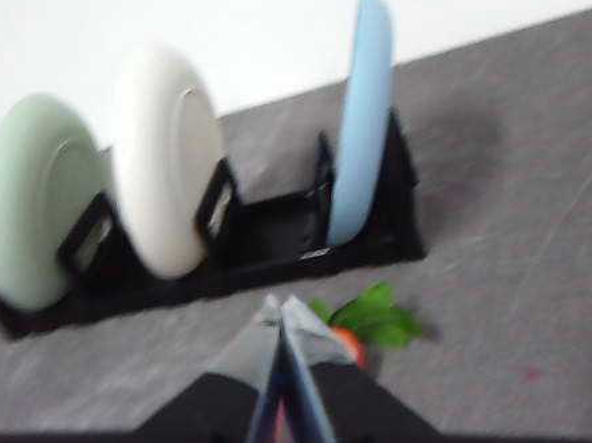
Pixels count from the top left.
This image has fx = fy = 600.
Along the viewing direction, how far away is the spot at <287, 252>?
That's 20.7 inches.
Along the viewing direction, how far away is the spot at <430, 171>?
That's 21.9 inches.
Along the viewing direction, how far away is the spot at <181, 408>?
That's 3.4 inches.
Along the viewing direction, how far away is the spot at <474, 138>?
That's 22.6 inches.
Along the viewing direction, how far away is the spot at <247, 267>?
That's 20.0 inches.
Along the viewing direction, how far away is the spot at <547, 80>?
That's 24.1 inches.
